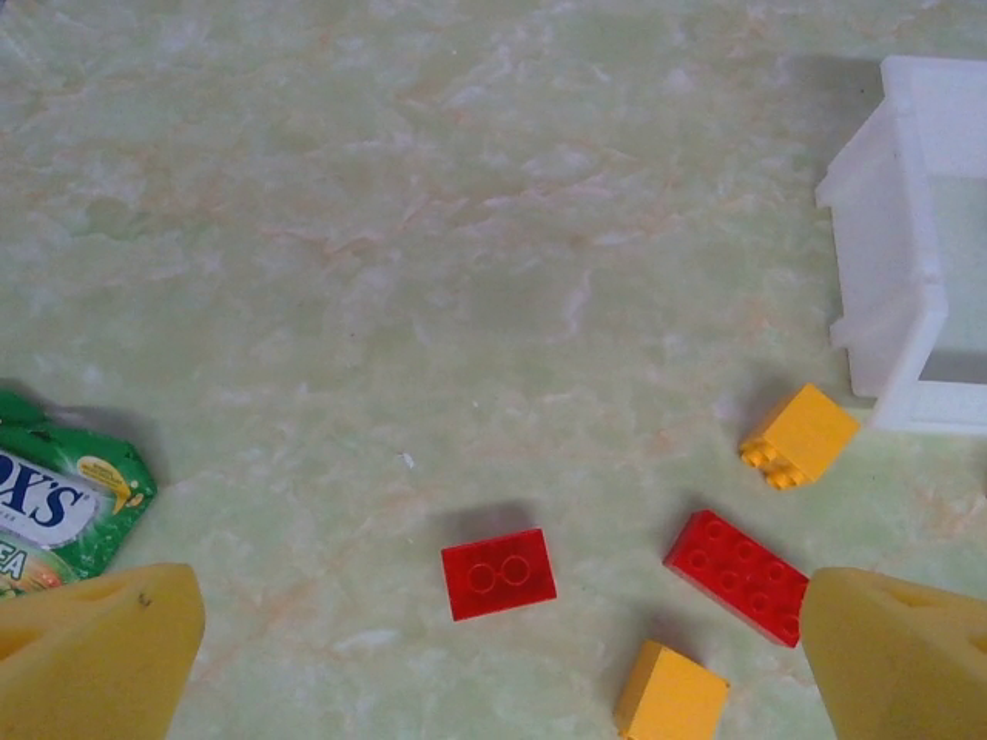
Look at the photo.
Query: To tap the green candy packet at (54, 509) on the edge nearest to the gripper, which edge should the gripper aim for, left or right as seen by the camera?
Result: Right.
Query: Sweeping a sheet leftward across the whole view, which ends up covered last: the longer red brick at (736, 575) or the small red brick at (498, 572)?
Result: The small red brick.
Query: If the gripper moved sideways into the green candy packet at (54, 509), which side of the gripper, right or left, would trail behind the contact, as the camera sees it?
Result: Right.
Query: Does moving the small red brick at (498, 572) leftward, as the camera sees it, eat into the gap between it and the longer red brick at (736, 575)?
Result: No.
